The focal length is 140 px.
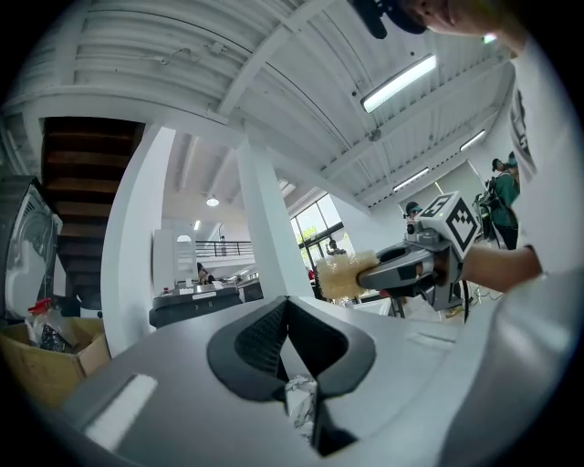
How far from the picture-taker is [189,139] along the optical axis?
2.349 metres

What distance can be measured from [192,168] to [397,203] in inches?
268.34

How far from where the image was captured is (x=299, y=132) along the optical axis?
1.594 metres

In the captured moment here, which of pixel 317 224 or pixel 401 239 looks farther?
pixel 317 224

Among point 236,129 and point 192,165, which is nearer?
point 236,129

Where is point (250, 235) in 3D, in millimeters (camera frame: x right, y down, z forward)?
(-268, 32, 958)

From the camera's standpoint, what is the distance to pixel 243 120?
1.229 meters

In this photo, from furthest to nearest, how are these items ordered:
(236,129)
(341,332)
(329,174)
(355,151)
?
(329,174), (355,151), (236,129), (341,332)

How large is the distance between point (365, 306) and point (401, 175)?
3.519 meters

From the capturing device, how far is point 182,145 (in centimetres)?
238.0

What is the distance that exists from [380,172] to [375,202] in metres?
2.206

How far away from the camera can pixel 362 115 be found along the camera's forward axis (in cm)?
131.5

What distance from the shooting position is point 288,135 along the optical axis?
159.7 cm

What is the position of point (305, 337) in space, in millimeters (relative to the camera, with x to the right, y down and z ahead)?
(12, 74, 82)

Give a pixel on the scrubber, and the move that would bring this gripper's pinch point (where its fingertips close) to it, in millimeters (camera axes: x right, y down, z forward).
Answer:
(345,275), offset (70, 6, 65)

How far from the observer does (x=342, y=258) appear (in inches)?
7.01

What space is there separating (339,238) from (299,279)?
19.265 ft

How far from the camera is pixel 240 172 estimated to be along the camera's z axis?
114.6 centimetres
